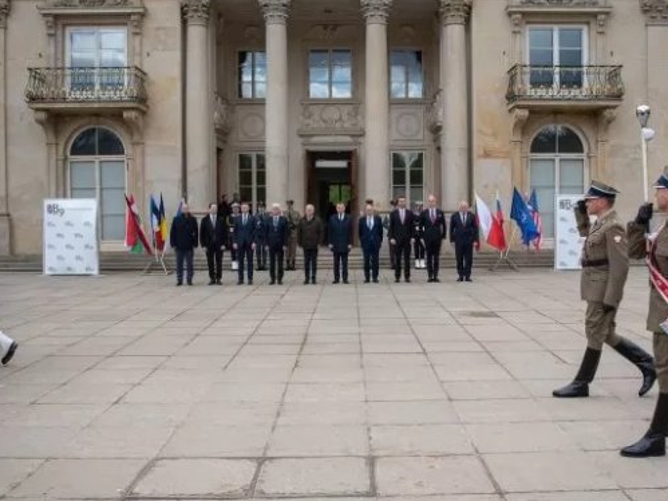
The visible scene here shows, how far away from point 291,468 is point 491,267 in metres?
21.9

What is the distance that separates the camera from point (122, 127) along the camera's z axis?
3011 centimetres

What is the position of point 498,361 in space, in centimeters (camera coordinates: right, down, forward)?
(194, 130, 984)

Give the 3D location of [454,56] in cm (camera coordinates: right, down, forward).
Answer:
(424, -681, 2928)

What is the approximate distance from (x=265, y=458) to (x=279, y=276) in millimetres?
15741

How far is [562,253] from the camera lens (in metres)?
25.4

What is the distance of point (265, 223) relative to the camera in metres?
22.0

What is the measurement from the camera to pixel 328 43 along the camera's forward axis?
3329 centimetres

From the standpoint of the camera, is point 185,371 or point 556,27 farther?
point 556,27

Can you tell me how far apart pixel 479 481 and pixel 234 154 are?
29.1 meters

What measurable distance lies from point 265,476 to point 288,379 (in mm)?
3304

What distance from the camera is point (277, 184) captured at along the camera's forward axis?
29.3 meters

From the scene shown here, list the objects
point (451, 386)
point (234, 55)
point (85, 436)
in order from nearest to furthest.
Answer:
point (85, 436) → point (451, 386) → point (234, 55)

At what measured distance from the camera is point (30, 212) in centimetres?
3027

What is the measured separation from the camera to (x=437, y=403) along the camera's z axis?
25.0 feet

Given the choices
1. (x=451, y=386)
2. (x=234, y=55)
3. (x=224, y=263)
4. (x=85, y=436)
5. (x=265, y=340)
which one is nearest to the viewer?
(x=85, y=436)

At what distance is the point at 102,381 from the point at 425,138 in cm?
2569

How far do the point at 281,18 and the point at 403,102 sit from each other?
6441 mm

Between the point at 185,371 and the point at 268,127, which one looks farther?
the point at 268,127

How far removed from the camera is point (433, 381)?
342 inches

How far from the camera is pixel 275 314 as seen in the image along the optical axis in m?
15.0

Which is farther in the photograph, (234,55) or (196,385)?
(234,55)

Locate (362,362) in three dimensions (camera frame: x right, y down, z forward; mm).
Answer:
(333, 1315, 9899)
